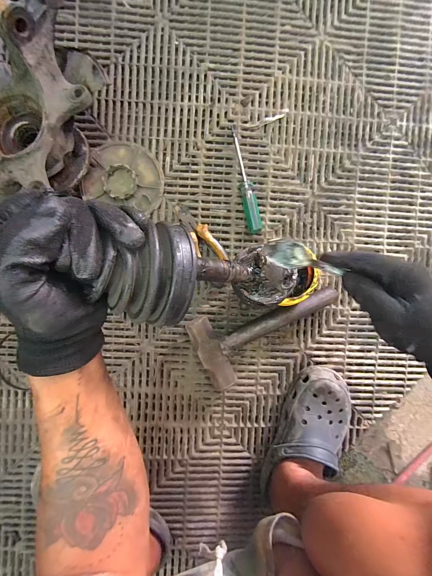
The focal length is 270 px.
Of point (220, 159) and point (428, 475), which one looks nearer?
point (220, 159)

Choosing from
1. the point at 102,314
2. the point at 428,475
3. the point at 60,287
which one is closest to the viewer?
the point at 60,287

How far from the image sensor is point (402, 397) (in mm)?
530

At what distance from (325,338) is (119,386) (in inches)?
15.18

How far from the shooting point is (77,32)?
17.94 inches

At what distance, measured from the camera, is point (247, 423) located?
0.499 meters

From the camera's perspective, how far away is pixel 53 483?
21.2 cm

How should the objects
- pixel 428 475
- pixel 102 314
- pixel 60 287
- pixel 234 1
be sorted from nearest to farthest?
pixel 60 287 → pixel 102 314 → pixel 234 1 → pixel 428 475

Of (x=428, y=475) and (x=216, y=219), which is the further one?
(x=428, y=475)

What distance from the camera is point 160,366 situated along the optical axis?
493 mm

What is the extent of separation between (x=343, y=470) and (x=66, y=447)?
506 millimetres

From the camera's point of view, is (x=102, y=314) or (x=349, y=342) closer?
(x=102, y=314)

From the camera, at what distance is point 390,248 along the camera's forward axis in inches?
20.04

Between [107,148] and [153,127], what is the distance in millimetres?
87

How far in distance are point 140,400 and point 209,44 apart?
62.9 cm

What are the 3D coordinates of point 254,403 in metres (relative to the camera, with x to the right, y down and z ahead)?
(0.070, 0.211, 0.501)

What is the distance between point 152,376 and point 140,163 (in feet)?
1.230

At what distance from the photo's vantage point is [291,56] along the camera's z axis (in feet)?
1.570

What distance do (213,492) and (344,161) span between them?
644 mm

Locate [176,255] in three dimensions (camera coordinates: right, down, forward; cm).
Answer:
(-2.9, -2.3, 20.0)

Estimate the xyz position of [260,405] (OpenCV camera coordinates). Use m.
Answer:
(0.081, 0.215, 0.502)

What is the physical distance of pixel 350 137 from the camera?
1.622 ft

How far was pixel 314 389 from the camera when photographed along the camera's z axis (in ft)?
1.508
